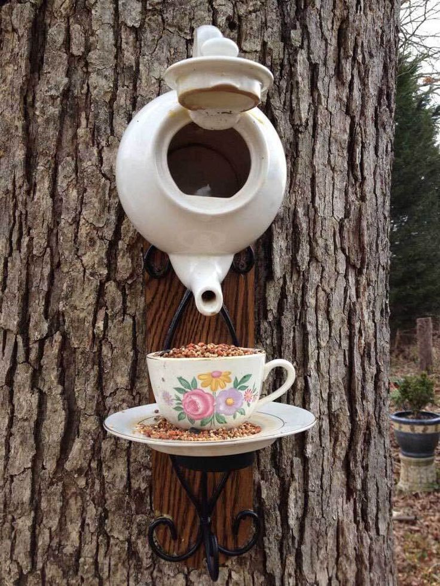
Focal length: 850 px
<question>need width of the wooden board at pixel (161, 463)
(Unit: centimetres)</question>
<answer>10.0 centimetres</answer>
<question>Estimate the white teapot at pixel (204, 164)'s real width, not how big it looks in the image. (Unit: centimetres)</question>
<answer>12.6 centimetres</answer>
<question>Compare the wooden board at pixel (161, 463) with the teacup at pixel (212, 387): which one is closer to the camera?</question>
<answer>the teacup</answer>
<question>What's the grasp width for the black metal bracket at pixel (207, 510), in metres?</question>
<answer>0.099 metres</answer>
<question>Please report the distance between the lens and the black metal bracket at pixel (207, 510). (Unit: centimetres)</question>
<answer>68.5 centimetres</answer>
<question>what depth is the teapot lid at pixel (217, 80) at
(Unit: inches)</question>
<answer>22.9 inches</answer>
